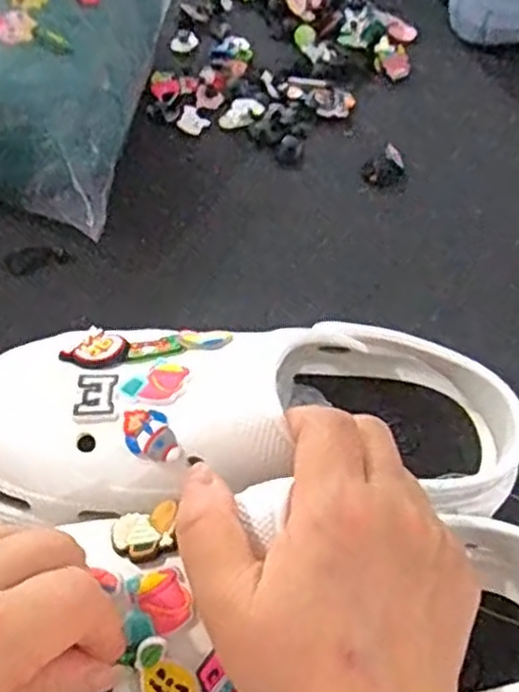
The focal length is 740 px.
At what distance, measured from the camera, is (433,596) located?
240 millimetres

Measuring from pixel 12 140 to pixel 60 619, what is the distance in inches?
14.30

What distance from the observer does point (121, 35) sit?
0.546 meters

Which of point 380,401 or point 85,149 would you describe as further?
point 85,149

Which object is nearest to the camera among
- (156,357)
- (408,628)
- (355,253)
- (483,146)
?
(408,628)

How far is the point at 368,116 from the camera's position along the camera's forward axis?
664mm

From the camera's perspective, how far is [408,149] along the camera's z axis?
0.646m

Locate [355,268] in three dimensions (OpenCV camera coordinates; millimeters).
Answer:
(63, -50, 538)

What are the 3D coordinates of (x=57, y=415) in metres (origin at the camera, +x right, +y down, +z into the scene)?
(-0.084, 0.029, 0.298)

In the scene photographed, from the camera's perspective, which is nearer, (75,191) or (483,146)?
(75,191)

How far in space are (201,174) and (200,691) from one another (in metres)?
0.419

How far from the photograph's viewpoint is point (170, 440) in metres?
0.289

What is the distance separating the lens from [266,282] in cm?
51.8

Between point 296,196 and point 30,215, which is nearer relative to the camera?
point 30,215

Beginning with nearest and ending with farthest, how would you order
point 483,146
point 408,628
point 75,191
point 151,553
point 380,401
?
point 408,628, point 151,553, point 380,401, point 75,191, point 483,146

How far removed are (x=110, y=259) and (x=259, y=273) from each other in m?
0.101

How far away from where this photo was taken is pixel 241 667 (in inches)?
8.58

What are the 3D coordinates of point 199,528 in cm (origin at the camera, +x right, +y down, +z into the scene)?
(-2.0, 6.0, 23.6)

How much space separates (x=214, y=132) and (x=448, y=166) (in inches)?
7.32

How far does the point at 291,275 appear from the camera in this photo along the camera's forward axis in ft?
1.722

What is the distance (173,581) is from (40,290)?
0.282 meters

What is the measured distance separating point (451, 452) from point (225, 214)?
0.265 m

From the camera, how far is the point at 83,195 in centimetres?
48.5
